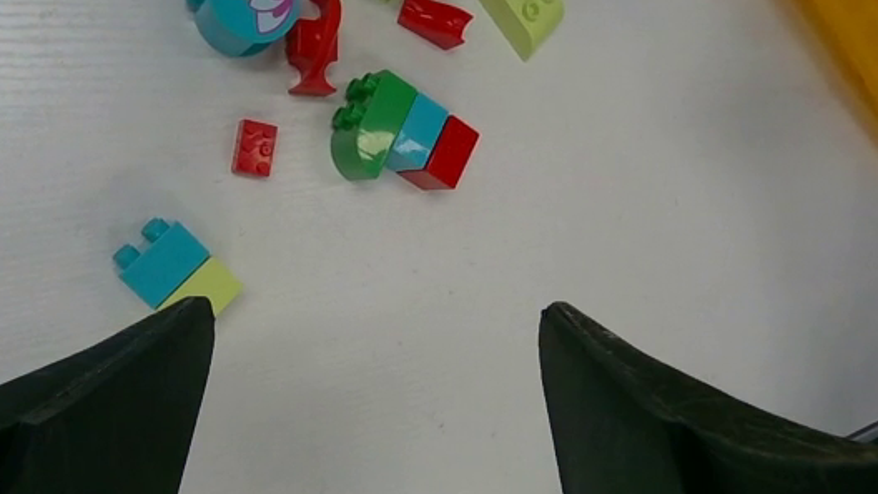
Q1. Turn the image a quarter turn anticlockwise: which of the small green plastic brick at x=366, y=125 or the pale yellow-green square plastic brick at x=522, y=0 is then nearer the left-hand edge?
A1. the pale yellow-green square plastic brick

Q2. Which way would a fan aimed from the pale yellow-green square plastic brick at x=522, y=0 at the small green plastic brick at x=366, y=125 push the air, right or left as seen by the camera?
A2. left

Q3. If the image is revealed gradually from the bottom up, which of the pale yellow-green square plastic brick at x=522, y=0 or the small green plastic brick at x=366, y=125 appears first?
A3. the small green plastic brick

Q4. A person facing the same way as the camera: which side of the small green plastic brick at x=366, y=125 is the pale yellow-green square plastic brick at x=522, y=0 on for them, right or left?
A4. right

